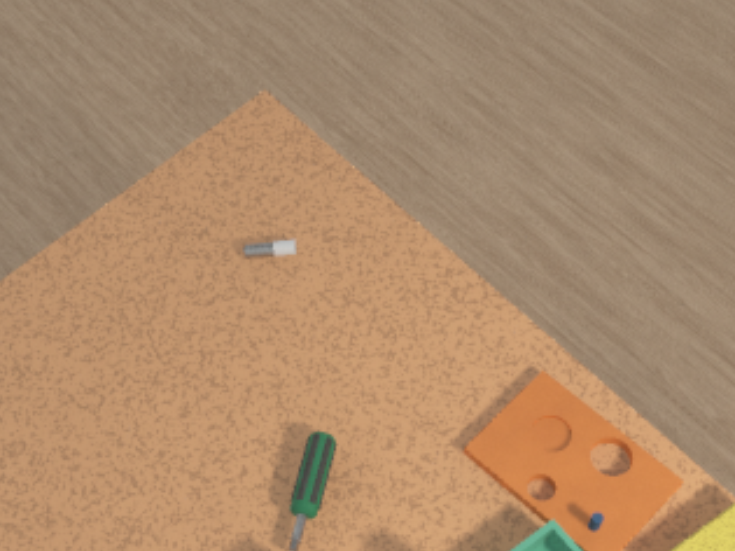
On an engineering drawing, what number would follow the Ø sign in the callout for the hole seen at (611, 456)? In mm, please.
36 millimeters
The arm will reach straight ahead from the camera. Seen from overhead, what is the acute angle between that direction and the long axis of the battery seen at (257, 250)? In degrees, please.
86°
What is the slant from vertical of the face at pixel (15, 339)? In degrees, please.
90°
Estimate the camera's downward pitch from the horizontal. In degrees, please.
59°
